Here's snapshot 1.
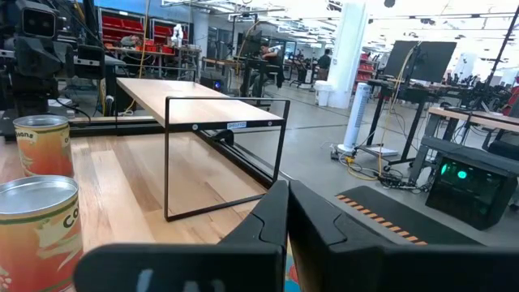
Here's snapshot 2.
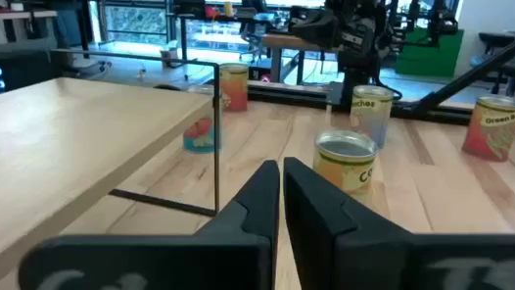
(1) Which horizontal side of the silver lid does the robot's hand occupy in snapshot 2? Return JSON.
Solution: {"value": "left"}
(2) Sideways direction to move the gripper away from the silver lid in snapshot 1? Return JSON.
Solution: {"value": "right"}
